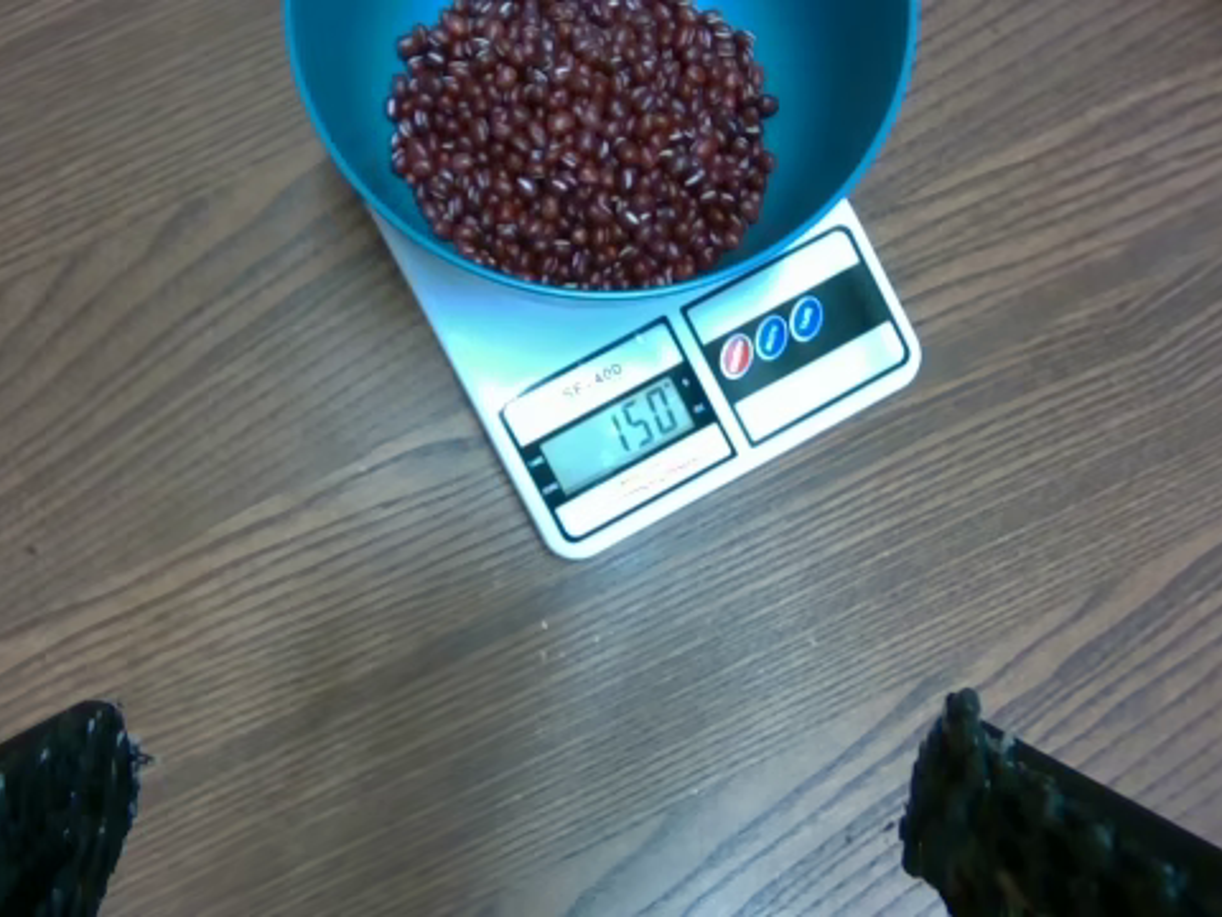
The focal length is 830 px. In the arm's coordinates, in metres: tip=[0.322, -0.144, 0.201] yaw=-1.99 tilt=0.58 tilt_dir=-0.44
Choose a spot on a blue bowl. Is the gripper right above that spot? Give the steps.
Blue bowl: pixel (831, 42)
Spot straight below the gripper: (527, 623)
Offset right in the image ≈ 0.092 m
Offset up in the image ≈ 0.180 m
Image right, in the arm's axes = (cos(yaw), sin(yaw)) = (cos(-1.99), sin(-1.99)) = (-0.407, -0.913)
Image up, in the arm's axes = (-sin(yaw), cos(yaw)) = (0.913, -0.407)
Move = offset right × image right + offset up × image up = 0.092 × (-0.407, -0.913) + 0.180 × (0.913, -0.407) = (0.127, -0.157) m
Goal = tip + move = (0.322, -0.144) + (0.127, -0.157) = (0.449, -0.301) m
Distance to move = √(0.127² + (-0.157)²) = 0.202 m
Lined up (within 0.02 m)? 0.202 ≥ 0.02, so no
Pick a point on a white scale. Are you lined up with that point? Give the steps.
White scale: pixel (645, 396)
Spot straight below the gripper: (527, 623)
Offset right in the image ≈ 0.041 m
Offset up in the image ≈ 0.081 m
Image right, in the arm's axes = (cos(yaw), sin(yaw)) = (cos(-1.99), sin(-1.99)) = (-0.407, -0.913)
Image up, in the arm's axes = (-sin(yaw), cos(yaw)) = (0.913, -0.407)
Move = offset right × image right + offset up × image up = 0.041 × (-0.407, -0.913) + 0.081 × (0.913, -0.407) = (0.057, -0.070) m
Goal = tip + move = (0.322, -0.144) + (0.057, -0.070) = (0.379, -0.214) m
Distance to move = √(0.057² + (-0.070)²) = 0.090 m
Lined up (within 0.02 m)? 0.090 ≥ 0.02, so no
